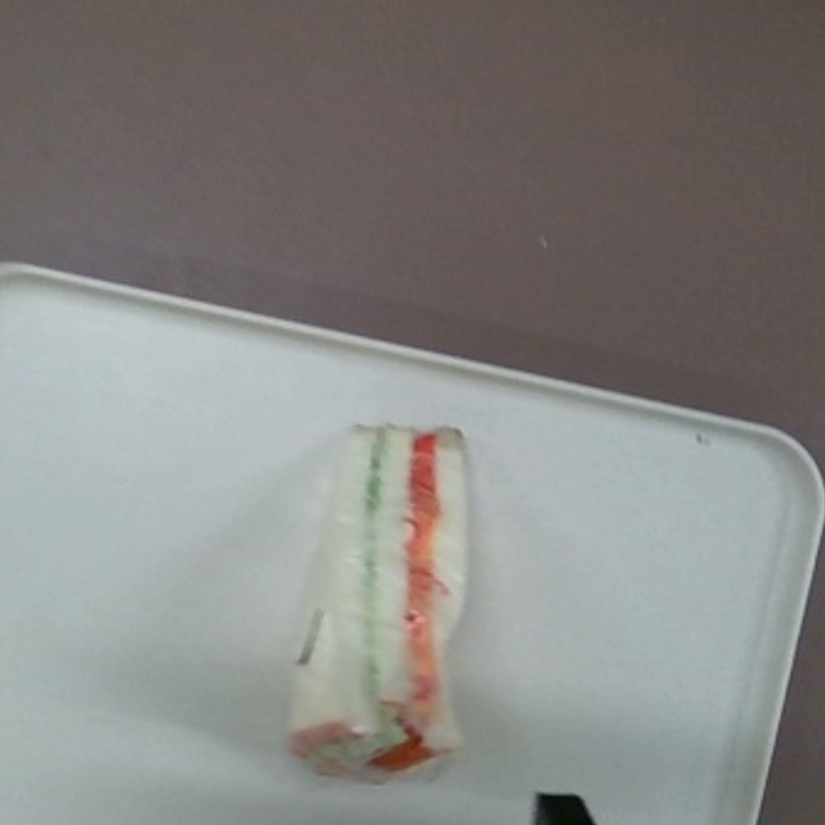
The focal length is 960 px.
Q1. distance camera the sandwich
Use cm.
A1. About 40.2 cm.

Q2. Would the sandwich make it through a 4.2 cm-wide passage?
A2. Nope.

Q3. If I drew a straight line from the sandwich at x=391, y=598 to the cream tray at x=82, y=539, how long would it be? Use cm.
A3. About 13.0 cm.

Q4. How long is the sandwich, as best you can tell? Use cm.
A4. About 14.7 cm.

